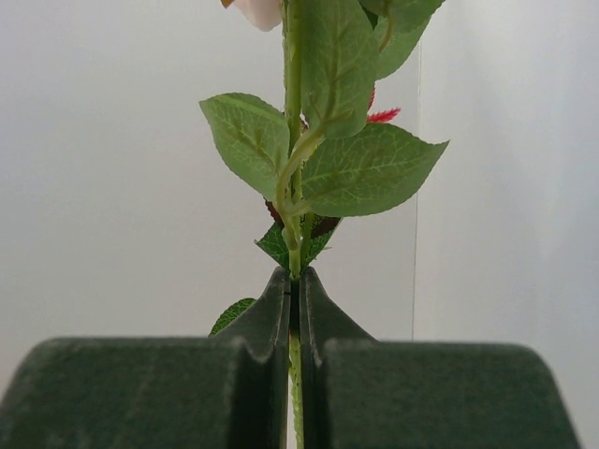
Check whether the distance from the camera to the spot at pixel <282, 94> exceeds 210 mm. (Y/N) Y.
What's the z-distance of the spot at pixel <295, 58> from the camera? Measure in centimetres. 9
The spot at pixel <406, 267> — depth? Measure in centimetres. 59
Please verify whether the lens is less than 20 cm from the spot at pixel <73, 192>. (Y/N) N.
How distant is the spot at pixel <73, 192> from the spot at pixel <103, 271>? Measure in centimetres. 11
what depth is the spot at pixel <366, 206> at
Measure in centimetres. 12
